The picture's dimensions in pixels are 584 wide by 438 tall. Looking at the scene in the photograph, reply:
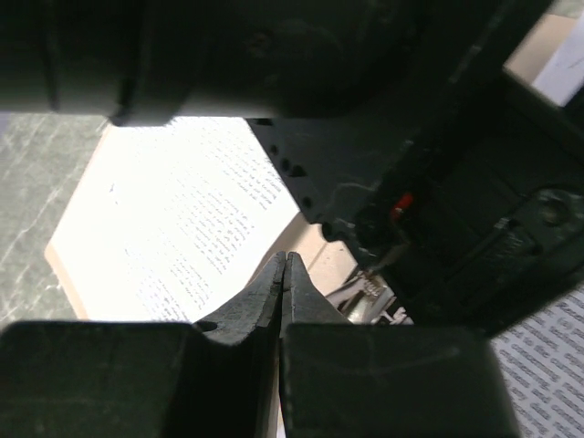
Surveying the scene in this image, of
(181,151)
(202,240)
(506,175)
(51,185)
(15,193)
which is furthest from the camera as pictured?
(15,193)

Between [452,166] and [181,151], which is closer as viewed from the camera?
[452,166]

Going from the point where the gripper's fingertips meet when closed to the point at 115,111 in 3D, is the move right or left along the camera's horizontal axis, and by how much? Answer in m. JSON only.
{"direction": "left", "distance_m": 0.018}

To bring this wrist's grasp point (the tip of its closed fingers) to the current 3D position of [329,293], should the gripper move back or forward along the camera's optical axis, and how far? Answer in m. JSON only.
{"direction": "forward", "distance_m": 0.023}

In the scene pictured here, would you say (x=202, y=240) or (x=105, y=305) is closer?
(x=202, y=240)

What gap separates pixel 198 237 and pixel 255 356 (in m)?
0.178

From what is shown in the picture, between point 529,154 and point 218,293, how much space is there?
7.24 inches

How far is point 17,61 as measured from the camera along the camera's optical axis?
0.035m

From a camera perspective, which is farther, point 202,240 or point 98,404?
point 202,240

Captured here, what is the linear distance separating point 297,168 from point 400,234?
0.030 meters

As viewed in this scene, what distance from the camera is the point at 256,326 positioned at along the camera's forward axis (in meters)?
0.075

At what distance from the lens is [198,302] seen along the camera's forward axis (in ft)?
0.719

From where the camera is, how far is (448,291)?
3.00 inches

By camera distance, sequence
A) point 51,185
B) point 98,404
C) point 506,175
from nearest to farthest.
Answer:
1. point 98,404
2. point 506,175
3. point 51,185

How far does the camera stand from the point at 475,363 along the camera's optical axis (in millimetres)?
31

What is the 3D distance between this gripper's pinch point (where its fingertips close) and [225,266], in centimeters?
7.5

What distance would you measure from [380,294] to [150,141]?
8.31 inches

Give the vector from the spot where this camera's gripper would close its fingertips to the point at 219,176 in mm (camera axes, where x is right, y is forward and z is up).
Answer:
(-46, 80, 44)

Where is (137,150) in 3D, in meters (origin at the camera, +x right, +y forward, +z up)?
(-0.128, 0.282, 0.053)

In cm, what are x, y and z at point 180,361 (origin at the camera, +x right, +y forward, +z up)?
(-1.2, 3.5, -1.4)

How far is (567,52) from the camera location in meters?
0.142

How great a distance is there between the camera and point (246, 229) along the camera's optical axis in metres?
0.210

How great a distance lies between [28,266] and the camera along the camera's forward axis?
34.4cm

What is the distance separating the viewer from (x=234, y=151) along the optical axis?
227 mm

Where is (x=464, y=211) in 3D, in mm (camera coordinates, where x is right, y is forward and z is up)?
(33, 71, 1)

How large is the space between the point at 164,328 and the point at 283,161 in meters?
0.068

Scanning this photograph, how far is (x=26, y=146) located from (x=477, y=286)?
48.1 cm
